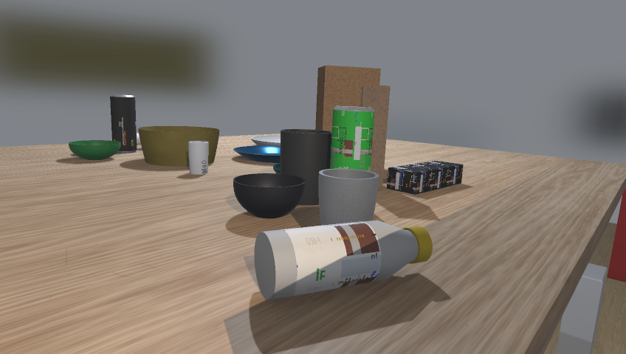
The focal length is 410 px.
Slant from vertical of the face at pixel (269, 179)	5 degrees
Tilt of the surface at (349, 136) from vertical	0 degrees
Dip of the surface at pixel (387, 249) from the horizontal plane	68 degrees
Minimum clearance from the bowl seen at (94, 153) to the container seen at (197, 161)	20 centimeters
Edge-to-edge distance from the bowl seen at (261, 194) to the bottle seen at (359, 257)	13 centimeters
